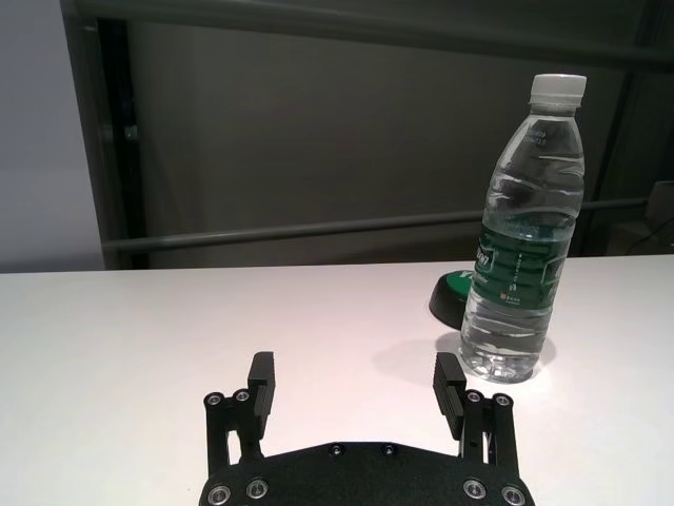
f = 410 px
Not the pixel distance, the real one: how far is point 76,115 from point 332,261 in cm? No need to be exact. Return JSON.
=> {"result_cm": 69}
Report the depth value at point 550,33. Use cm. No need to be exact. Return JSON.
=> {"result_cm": 102}
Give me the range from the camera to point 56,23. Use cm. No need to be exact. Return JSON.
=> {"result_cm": 39}
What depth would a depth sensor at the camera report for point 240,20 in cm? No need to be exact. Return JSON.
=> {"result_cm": 59}
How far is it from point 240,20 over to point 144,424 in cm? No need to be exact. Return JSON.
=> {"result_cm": 56}
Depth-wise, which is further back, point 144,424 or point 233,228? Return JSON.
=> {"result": "point 233,228"}
